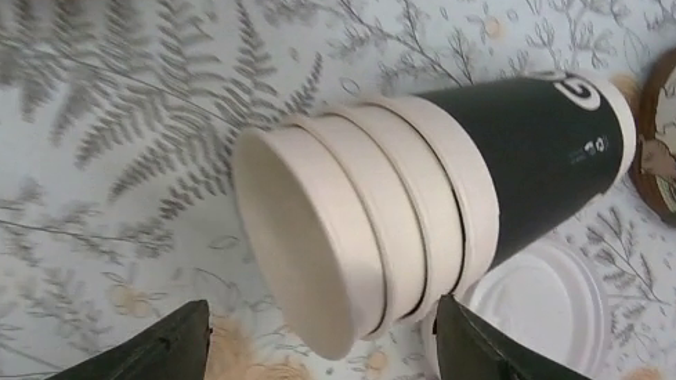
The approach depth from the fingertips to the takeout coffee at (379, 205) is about 29 millimeters.
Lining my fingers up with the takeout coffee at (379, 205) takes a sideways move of 17 millimeters right.
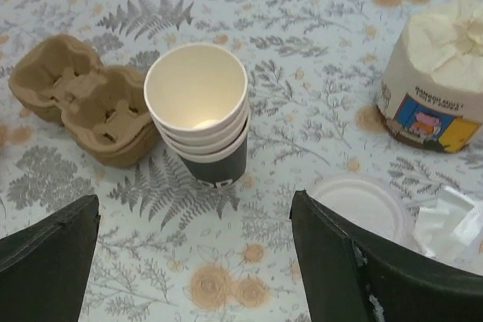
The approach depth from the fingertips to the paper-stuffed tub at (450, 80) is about 182 millimeters.
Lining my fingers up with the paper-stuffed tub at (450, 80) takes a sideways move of 216 millimeters right.
